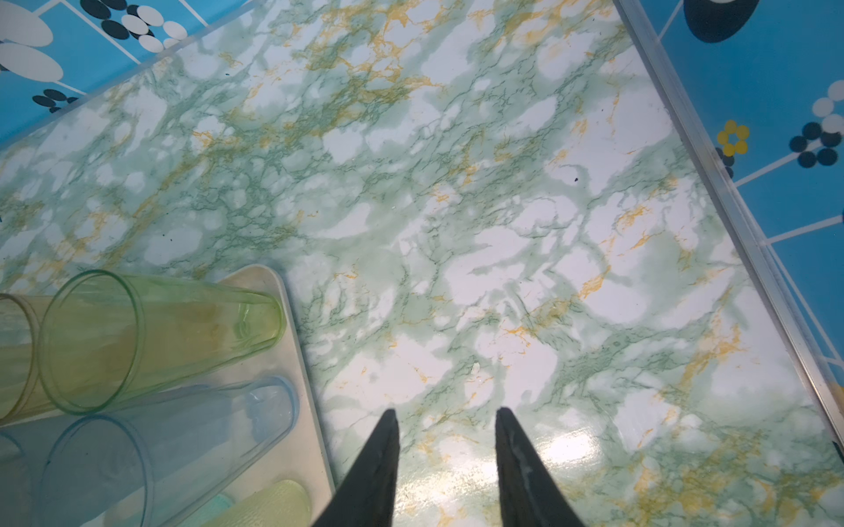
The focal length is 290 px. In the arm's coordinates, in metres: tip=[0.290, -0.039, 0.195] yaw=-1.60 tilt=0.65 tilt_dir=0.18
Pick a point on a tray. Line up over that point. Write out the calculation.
Tray: at (297, 366)
Where the gripper would land: (470, 351)
Offset right in the picture ≈ -0.174 m
Offset up in the picture ≈ -0.018 m
Picture right, in the arm's axes = (cos(yaw), sin(yaw)) = (cos(-1.60), sin(-1.60)) = (-0.029, -1.000)
Picture up, in the arm's axes = (-sin(yaw), cos(yaw)) = (1.000, -0.029)
Move = offset right × picture right + offset up × picture up = -0.174 × (-0.029, -1.000) + (-0.018) × (1.000, -0.029) = (-0.013, 0.175) m
New position = tip + move = (0.290, -0.039) + (-0.013, 0.175) = (0.277, 0.136) m
Distance to move = √((-0.013)² + 0.175²) = 0.175 m
Lined up to begin with (within 0.02 m)? 0.175 ≥ 0.02, so no
